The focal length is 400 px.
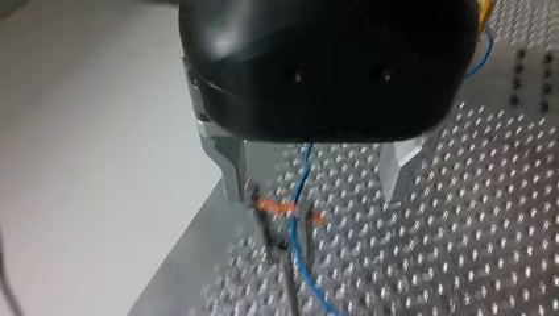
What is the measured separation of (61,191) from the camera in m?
1.248

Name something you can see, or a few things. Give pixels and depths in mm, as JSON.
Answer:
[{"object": "clip", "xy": [284, 208], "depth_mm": 373}]

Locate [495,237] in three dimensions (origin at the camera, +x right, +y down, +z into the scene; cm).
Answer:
(17.7, 5.7, 33.8)

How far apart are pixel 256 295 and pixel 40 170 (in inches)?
49.37

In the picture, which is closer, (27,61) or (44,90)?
(44,90)

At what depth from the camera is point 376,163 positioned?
15.31 inches

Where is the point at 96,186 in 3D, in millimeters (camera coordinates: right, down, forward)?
(-580, 49, 1246)

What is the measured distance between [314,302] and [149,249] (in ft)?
2.917

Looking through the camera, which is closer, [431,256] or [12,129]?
[431,256]

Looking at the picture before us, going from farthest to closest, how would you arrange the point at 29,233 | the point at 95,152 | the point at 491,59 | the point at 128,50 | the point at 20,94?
1. the point at 128,50
2. the point at 20,94
3. the point at 95,152
4. the point at 29,233
5. the point at 491,59

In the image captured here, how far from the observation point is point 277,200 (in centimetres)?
38.0

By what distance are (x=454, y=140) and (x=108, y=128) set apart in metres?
1.284

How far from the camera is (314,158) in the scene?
15.92 inches

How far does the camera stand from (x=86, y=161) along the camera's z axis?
1.321 m

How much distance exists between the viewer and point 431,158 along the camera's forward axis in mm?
399

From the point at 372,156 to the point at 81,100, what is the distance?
1455 millimetres

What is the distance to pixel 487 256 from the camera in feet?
1.077

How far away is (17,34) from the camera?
1928 mm
